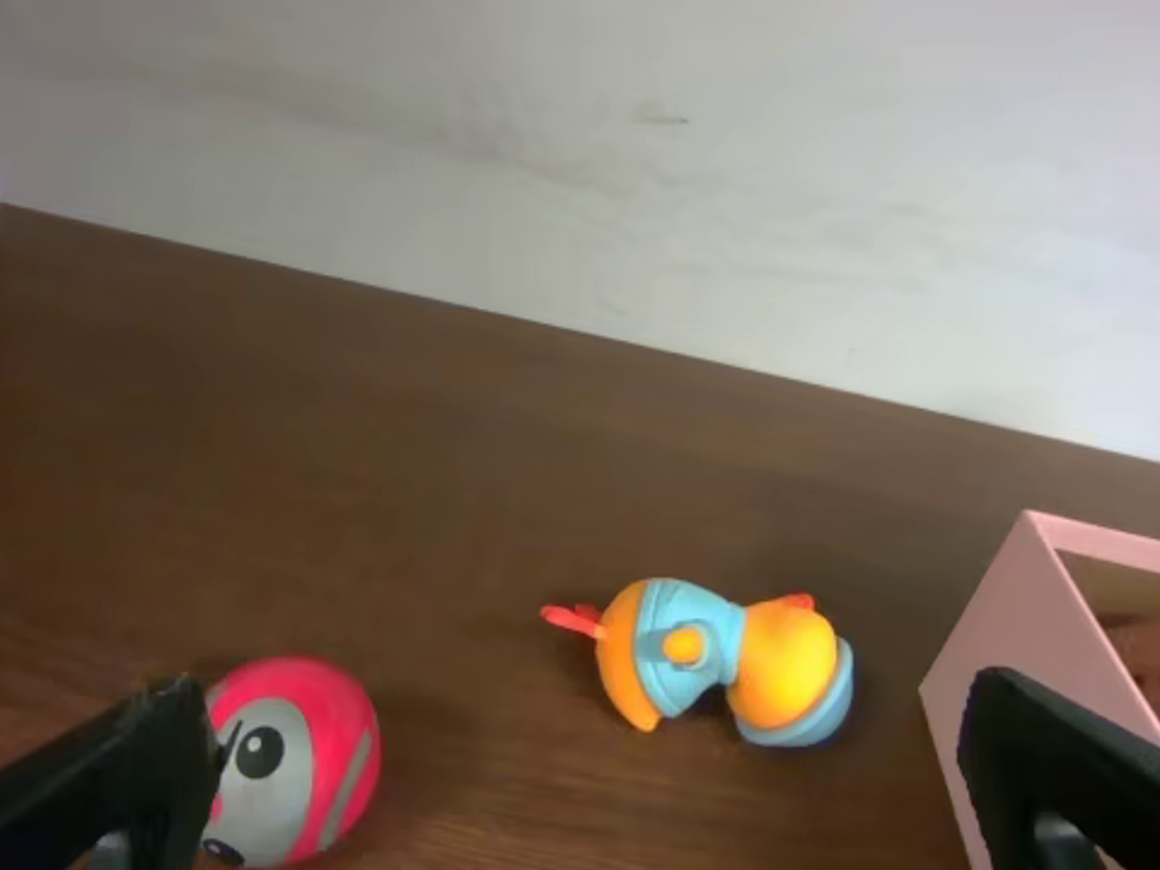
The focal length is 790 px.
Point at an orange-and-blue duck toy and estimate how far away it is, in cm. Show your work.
Location: (682, 641)
Opposite edges: (598, 648), (850, 678)
Apparent span = √((850 − 598)² + (678 − 648)²) = 254 px
True span ≈ 9.6 cm
Distance = focal length × true span / apparent span = 790 × 9.6 / 254 = 29.9 cm
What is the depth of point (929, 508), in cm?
48.9
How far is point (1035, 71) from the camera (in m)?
0.50
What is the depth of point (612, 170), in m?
0.56
